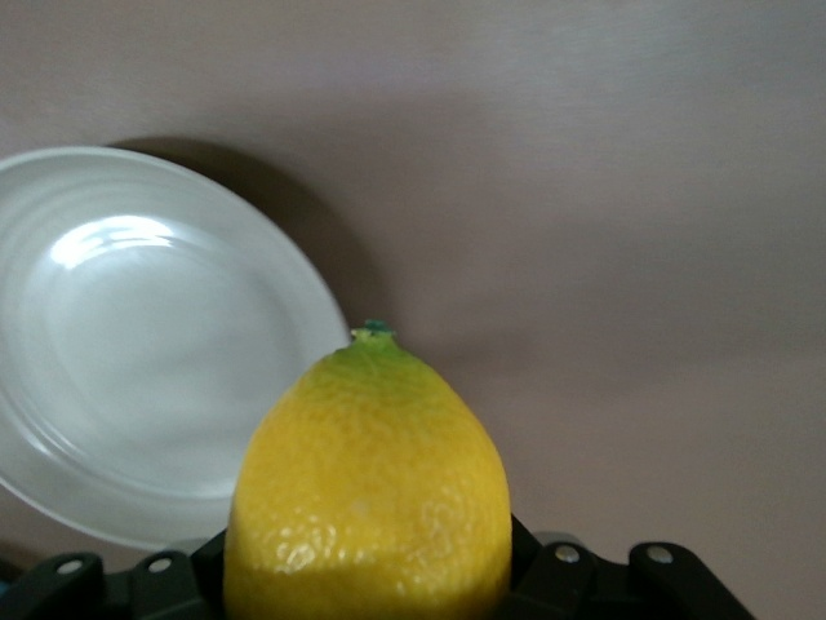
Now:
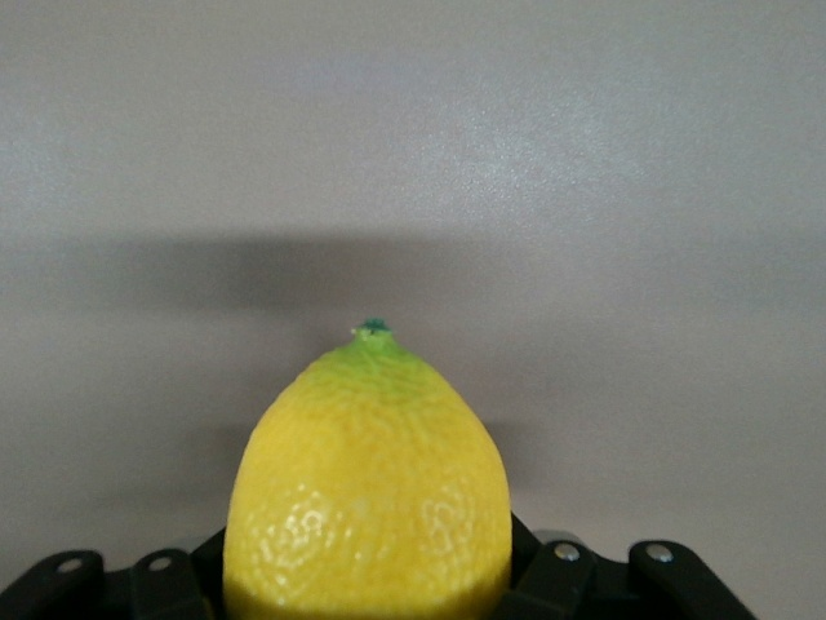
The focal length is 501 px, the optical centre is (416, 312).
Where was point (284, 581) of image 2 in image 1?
moved
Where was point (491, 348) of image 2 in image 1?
out of view
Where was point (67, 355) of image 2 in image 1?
[680, 474]
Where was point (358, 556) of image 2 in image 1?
moved
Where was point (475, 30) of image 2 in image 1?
out of view
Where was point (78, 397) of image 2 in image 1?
[685, 500]
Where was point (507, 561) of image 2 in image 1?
on the gripper
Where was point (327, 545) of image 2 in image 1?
moved
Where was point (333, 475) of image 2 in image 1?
moved
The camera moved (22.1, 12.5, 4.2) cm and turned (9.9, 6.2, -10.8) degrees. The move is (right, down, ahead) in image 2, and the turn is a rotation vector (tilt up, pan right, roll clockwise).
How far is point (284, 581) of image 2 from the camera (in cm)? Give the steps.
Same point in image 1: it moved, so can't triangulate
Depth by eye ≈ 8.8 cm
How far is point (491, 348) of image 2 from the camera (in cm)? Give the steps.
Same point in image 1: out of view, so can't triangulate
Depth by eye ≈ 19.4 cm
